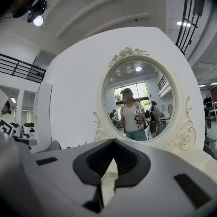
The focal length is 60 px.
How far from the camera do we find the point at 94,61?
58.0 centimetres

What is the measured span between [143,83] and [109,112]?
29.4 cm

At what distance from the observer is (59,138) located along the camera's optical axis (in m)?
0.796

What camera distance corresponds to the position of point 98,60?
55.7cm

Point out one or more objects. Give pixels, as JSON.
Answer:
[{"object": "mirror", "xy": [140, 101]}]

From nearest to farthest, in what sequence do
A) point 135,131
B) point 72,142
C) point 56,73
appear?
point 135,131
point 72,142
point 56,73

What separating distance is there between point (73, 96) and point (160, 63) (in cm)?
82.3

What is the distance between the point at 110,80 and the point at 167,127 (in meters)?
0.484

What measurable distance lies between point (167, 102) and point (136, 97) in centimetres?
18.8

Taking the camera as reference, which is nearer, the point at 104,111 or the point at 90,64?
the point at 104,111

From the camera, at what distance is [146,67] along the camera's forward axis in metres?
0.348

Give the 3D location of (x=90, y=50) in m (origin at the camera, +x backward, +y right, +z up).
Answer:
(-0.649, -0.238, 0.739)

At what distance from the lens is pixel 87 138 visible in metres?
0.528

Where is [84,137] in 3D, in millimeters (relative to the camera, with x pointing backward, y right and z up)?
(-548, -222, -262)

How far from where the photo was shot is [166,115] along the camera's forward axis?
28.2 centimetres

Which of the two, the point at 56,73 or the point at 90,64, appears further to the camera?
the point at 56,73

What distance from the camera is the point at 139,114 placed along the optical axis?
360 millimetres

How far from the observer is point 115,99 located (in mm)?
432
